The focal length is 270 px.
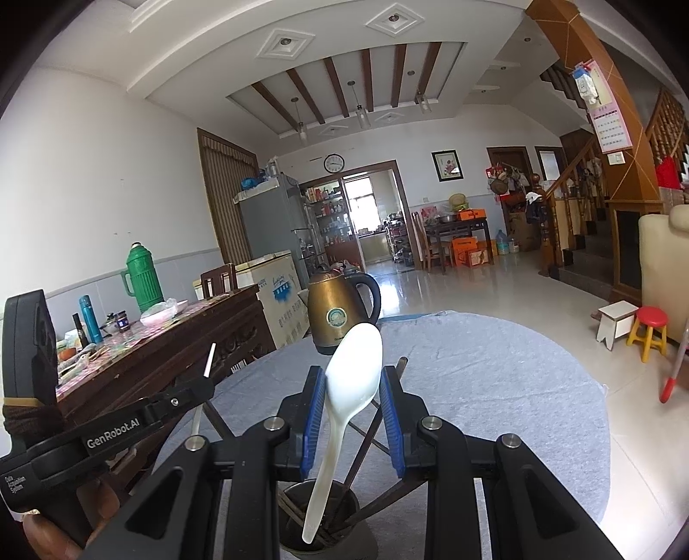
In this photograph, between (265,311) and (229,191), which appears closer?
(265,311)

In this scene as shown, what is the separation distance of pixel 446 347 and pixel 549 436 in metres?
0.34

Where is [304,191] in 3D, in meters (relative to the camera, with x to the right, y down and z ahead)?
(-0.778, -1.970, 4.327)

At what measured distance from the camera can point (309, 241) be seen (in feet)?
11.15

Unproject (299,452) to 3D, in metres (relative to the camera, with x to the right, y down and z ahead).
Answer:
(-0.015, 0.044, 0.070)

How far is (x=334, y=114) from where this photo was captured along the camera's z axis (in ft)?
10.47

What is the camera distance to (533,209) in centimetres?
226.5

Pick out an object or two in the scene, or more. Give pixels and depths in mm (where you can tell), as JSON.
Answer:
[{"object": "kettle", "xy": [340, 310], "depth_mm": 665}, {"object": "counter", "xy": [495, 366], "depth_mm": 429}, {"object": "utensil holder", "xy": [352, 540]}]

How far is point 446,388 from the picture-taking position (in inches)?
16.50

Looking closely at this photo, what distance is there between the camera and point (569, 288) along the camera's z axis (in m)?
1.94

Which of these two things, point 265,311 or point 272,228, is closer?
point 265,311

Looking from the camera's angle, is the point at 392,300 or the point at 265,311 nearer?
the point at 265,311

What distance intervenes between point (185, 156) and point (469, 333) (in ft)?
8.80

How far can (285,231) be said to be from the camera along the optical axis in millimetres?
2862

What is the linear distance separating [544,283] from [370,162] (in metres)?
3.34

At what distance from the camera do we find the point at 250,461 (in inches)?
2.37

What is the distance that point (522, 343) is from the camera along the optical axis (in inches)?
18.40

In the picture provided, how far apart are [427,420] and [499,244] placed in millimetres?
4813
